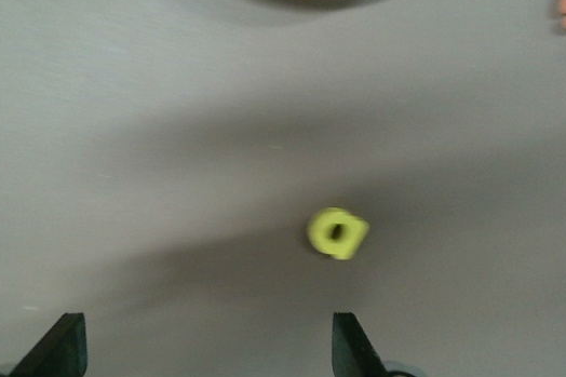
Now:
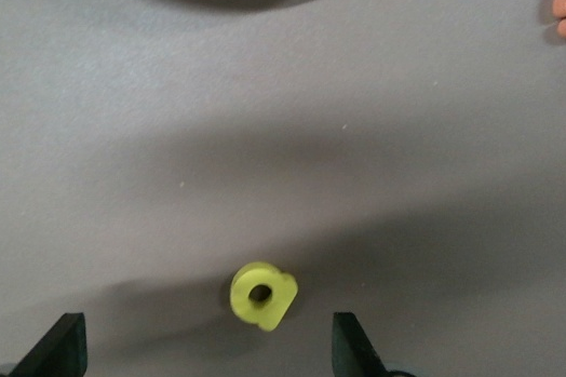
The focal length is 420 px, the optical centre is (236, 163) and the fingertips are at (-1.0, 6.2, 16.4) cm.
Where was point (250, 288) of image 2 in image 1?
[327, 227]
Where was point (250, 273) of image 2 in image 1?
[325, 216]
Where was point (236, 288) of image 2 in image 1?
[313, 228]
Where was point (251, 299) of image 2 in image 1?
[328, 236]
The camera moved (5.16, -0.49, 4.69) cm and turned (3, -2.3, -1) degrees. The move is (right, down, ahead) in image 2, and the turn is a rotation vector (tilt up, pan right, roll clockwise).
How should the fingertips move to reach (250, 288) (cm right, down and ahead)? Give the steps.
In image 1: (327, 227)
Lens distortion: small
Without the rotation = (327, 227) rotated by (-3, 2.3, 1) degrees = (344, 252)
Shift in x = 344 - 250 = 94 px
Pixels from centre = 344 - 236 = 108 px
Depth = (focal length * move right - pixels from centre * move ahead) / shift = (420 * 5.16 - 108 * 4.69) / 94 = (2167.2 - 506.52) / 94 = 1660.68 / 94 = 17.7 cm
Right of the camera = (x - centre x) * depth / focal length = (250 - 236) * 17.7 / 420 = 0.6 cm
Down from the camera = (y - centre y) * depth / focal length = (288 - 163) * 17.7 / 420 = 5.3 cm
Offset = (right, down, depth) - fingertips = (0.6, 5.3, 17.7) - (-1.0, 6.2, 16.4) = (1.6, -0.9, 1.3) cm
Between the fingers? maybe
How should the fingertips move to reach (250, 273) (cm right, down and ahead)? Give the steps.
In image 1: (325, 216)
Lens distortion: small
Without the rotation = (325, 216) rotated by (-3, 2.3, 1) degrees = (342, 241)
Shift in x = 342 - 250 = 92 px
Pixels from centre = 342 - 236 = 106 px
Depth = (focal length * move right - pixels from centre * move ahead) / shift = (420 * 5.16 - 106 * 4.69) / 92 = (2167.2 - 497.14) / 92 = 1670.06 / 92 = 18.2 cm
Right of the camera = (x - centre x) * depth / focal length = (250 - 236) * 18.2 / 420 = 0.6 cm
Down from the camera = (y - centre y) * depth / focal length = (273 - 163) * 18.2 / 420 = 4.8 cm
Offset = (right, down, depth) - fingertips = (0.6, 4.8, 18.2) - (-1.0, 6.2, 16.4) = (1.6, -1.4, 1.8) cm
Between the fingers? no
